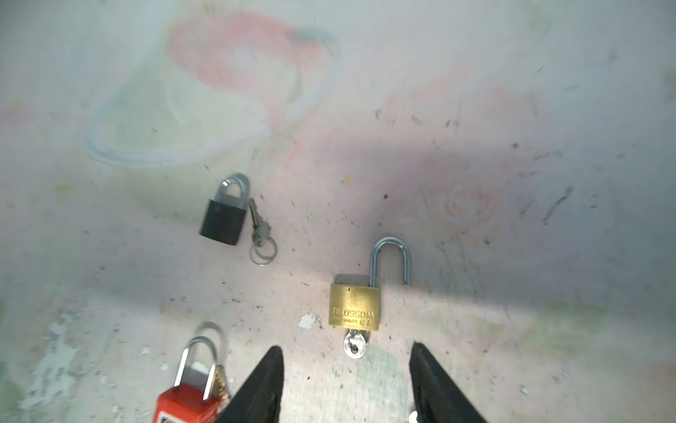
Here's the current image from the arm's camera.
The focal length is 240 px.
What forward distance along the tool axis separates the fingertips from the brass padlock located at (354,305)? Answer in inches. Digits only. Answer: 2.4
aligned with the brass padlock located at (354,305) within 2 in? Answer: Yes
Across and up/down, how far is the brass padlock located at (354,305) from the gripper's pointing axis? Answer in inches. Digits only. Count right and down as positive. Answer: 0.4, 1.4
